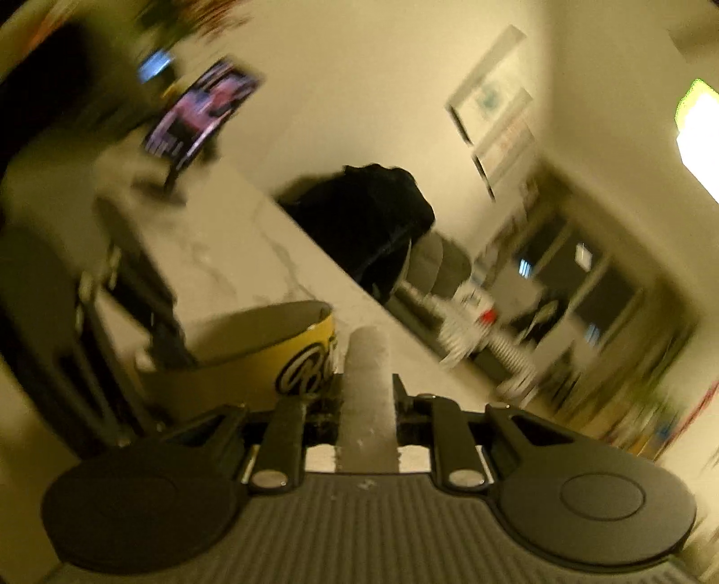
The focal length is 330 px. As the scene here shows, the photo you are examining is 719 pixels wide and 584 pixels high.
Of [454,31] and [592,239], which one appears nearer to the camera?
[454,31]

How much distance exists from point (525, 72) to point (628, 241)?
14.928ft

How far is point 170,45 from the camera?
48.9 centimetres

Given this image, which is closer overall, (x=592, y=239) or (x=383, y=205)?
(x=383, y=205)

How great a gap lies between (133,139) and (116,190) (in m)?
0.23

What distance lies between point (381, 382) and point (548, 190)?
623.5 cm

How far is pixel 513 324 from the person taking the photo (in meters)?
4.34

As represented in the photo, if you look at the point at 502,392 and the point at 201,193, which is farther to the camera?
the point at 502,392

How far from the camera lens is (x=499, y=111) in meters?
2.04

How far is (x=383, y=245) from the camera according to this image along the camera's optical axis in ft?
3.88

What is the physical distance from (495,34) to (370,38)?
920mm

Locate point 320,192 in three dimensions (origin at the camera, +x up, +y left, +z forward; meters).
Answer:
(0.421, 0.176, 1.219)

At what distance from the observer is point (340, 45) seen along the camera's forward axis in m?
0.88

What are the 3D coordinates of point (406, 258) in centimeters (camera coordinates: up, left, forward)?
(17.3, -14.5, 124.8)

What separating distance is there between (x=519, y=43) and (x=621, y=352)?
555.7 cm

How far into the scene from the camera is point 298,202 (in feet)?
3.99

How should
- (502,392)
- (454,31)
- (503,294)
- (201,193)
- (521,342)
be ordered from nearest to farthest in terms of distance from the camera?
(201,193)
(454,31)
(502,392)
(521,342)
(503,294)

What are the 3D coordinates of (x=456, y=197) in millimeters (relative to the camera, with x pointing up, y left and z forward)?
(910, -758, 2713)

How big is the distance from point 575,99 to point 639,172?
1.17 metres

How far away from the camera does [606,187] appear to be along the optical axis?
3.44m

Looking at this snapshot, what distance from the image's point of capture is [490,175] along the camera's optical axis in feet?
9.66

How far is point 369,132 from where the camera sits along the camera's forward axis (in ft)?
4.44

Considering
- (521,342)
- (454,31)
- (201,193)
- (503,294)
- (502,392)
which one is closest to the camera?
(201,193)
